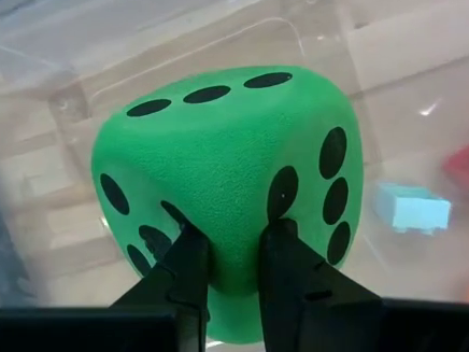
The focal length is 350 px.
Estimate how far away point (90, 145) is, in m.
0.255
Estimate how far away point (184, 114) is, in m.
0.109
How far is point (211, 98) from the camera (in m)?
0.114
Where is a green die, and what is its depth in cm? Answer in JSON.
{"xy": [229, 151], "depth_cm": 9.1}
